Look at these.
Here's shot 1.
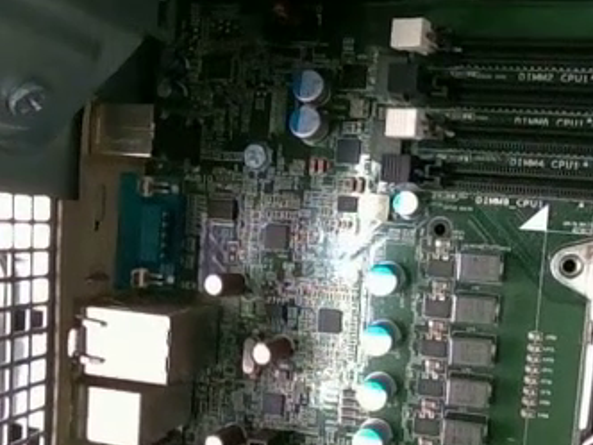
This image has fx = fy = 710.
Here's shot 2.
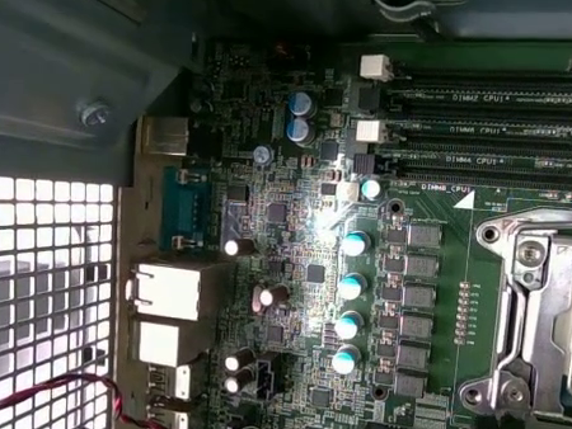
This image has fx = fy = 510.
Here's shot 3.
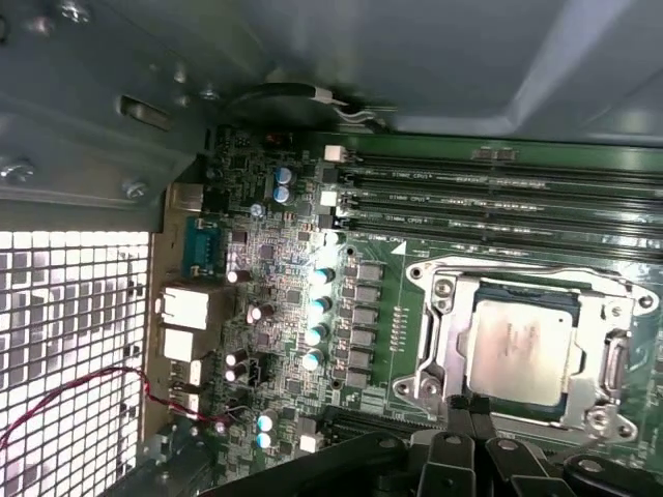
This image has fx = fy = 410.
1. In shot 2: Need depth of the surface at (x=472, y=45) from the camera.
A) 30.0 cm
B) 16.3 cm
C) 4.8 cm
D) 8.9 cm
B) 16.3 cm
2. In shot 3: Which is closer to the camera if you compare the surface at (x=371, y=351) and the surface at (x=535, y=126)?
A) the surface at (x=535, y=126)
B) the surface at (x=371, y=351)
A) the surface at (x=535, y=126)
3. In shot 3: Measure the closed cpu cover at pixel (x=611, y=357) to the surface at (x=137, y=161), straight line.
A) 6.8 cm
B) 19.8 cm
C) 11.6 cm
B) 19.8 cm
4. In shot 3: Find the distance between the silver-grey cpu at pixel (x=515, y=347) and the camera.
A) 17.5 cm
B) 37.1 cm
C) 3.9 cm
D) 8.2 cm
A) 17.5 cm
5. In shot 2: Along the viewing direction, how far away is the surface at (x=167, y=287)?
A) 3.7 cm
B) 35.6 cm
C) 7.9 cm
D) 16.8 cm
D) 16.8 cm
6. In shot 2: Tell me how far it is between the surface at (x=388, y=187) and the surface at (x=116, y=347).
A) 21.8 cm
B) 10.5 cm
B) 10.5 cm
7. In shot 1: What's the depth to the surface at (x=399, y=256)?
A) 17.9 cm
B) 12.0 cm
A) 17.9 cm
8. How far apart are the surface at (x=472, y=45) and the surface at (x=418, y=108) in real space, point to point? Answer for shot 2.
2.7 cm
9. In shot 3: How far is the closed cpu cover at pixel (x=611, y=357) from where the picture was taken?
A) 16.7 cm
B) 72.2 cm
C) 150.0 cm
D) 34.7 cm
A) 16.7 cm
